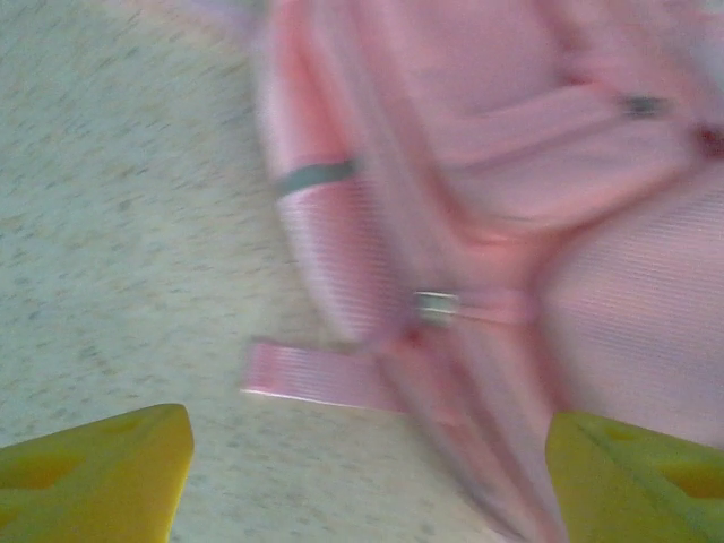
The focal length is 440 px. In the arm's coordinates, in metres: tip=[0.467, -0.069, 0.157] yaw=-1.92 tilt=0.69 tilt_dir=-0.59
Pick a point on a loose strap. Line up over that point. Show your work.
Loose strap: at (322, 379)
Spot straight below the gripper: (317, 389)
Error right in the picture: about 0.003 m
Error up in the picture: about 0.004 m
Picture right, in the arm's axes = (cos(yaw), sin(yaw)) = (cos(-1.92), sin(-1.92)) = (-0.342, -0.940)
Picture up, in the arm's axes = (-sin(yaw), cos(yaw)) = (0.940, -0.342)
Move = error right * picture right + error up * picture up = 0.003 * (-0.342, -0.940) + 0.004 * (0.940, -0.342) = (0.003, -0.004) m
New position = tip + move = (0.467, -0.069) + (0.003, -0.004) = (0.470, -0.073) m
Length of the move = sqrt(0.003^2 + (-0.004)^2) = 0.005 m
Lined up before the move (within 0.02 m)? 0.005 < 0.02, so yes
